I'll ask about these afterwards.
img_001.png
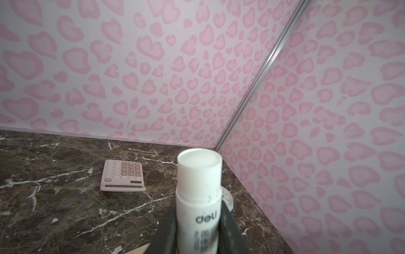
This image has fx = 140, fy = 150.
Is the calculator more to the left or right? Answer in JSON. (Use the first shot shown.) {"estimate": "left"}
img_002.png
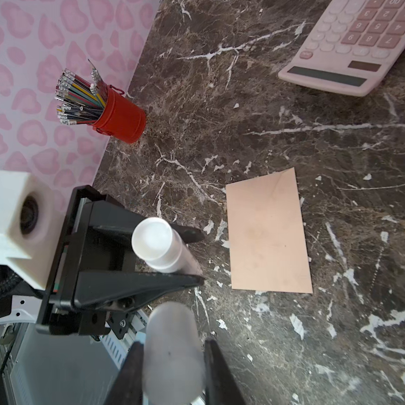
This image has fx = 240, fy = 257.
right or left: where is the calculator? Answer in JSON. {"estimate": "right"}
